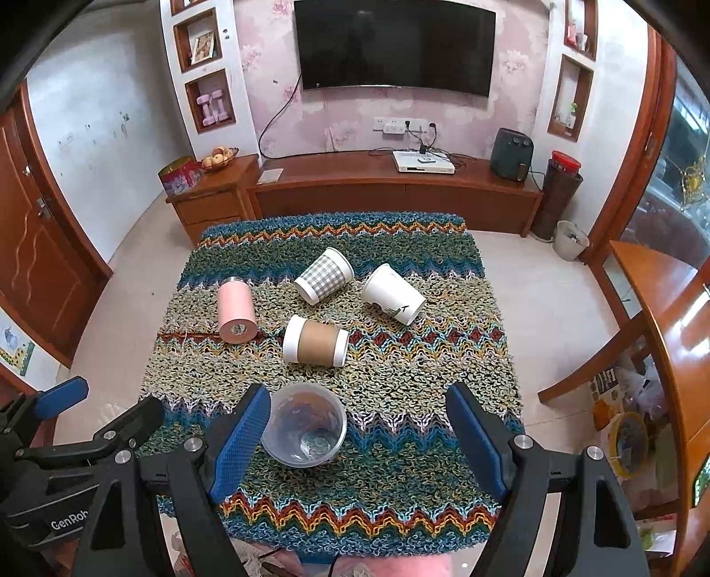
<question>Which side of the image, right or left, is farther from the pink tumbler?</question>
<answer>Right</answer>
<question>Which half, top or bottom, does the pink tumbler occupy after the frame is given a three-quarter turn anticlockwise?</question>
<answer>Top</answer>
